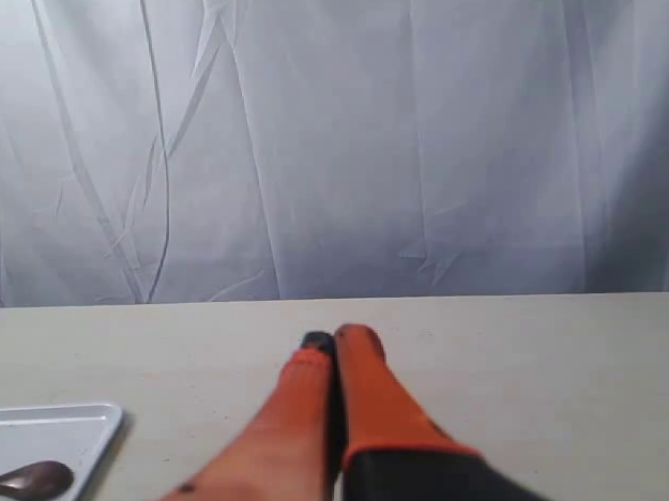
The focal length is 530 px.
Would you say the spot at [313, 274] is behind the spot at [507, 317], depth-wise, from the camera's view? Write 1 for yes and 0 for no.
1
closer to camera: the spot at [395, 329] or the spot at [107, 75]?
The spot at [395, 329].
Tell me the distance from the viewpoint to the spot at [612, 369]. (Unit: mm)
~542 mm.
